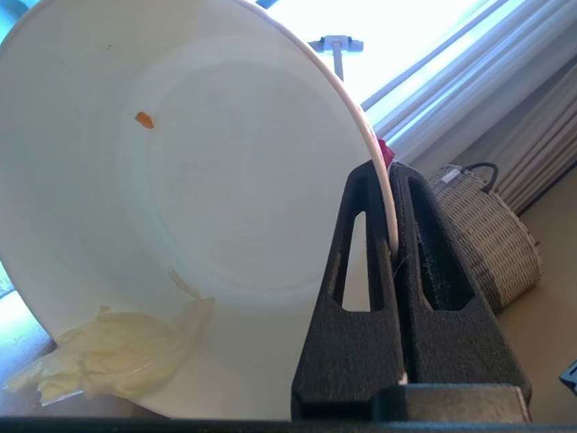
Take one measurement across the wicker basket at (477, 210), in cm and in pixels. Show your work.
Actual size ≈ 42.9 cm
Edges: (453, 165), (522, 293)
Size in the image = √((522 - 453)² + (293 - 165)²) = 145 px
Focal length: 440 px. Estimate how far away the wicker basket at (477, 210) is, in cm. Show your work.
Distance = focal length × actual size / size in the image = 440 × 42.9 / 145 = 130.2 cm
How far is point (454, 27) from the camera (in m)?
1.727
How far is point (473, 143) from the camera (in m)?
1.699
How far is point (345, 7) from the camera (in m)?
1.671
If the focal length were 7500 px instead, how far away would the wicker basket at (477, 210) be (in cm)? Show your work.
Distance = focal length × actual size / size in the image = 7500 × 42.9 / 145 = 2219.0 cm
